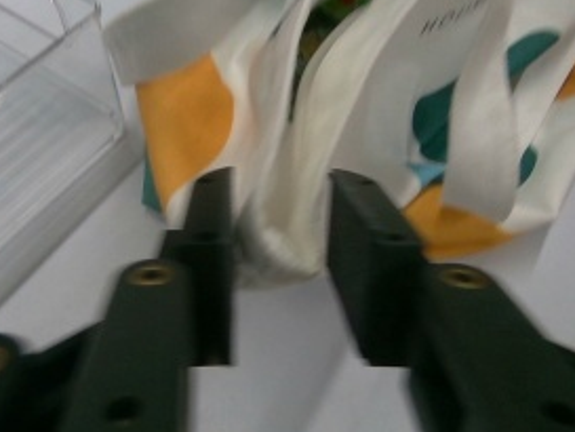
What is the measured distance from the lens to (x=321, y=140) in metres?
0.120

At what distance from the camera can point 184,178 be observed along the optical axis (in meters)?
0.148

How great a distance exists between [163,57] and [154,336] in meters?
0.121

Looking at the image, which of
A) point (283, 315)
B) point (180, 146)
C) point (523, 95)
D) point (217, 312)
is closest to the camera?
point (217, 312)

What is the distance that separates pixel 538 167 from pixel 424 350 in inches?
8.71

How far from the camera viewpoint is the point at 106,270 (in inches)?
8.41

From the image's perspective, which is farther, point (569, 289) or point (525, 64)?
point (525, 64)

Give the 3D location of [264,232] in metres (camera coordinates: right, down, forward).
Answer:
(-0.006, 0.004, 0.108)

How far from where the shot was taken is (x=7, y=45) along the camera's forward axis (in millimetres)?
278

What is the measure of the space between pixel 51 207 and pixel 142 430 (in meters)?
0.210

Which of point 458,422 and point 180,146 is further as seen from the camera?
point 180,146

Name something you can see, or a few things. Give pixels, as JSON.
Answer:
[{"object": "bag", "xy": [363, 104]}]

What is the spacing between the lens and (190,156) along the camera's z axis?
0.497 feet

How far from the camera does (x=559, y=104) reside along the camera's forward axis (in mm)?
279

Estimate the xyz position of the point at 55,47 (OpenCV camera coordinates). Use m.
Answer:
(-0.095, -0.069, 0.180)

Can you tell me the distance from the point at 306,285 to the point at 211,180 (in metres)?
0.124

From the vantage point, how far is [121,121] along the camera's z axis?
0.259 metres

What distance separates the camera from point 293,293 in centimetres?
22.2
